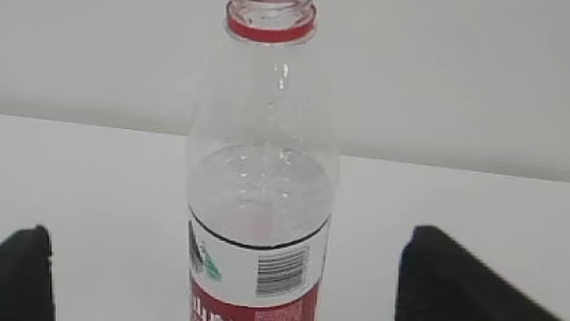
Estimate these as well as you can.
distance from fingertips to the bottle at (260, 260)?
Something like 152 mm.
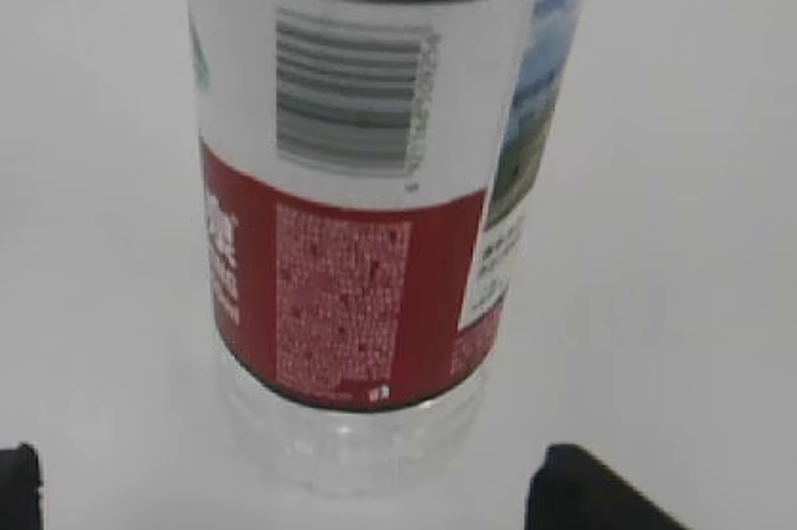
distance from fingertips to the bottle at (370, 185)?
Something like 48 mm.
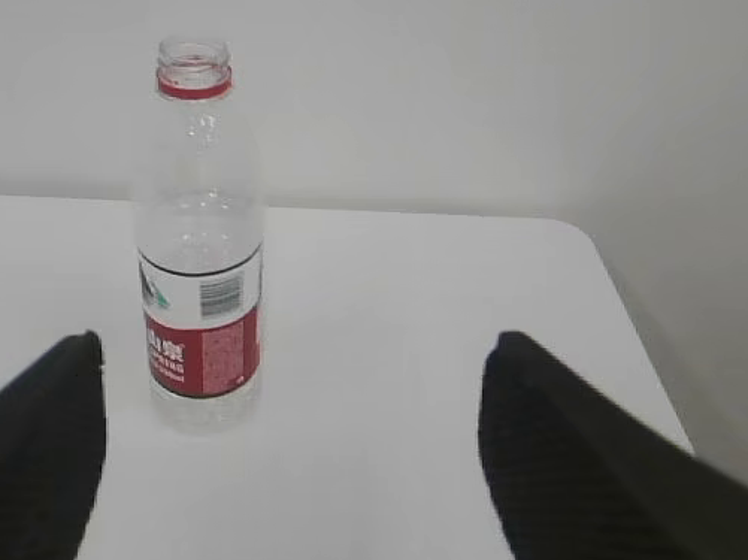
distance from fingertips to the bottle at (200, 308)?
Something like 236 mm.
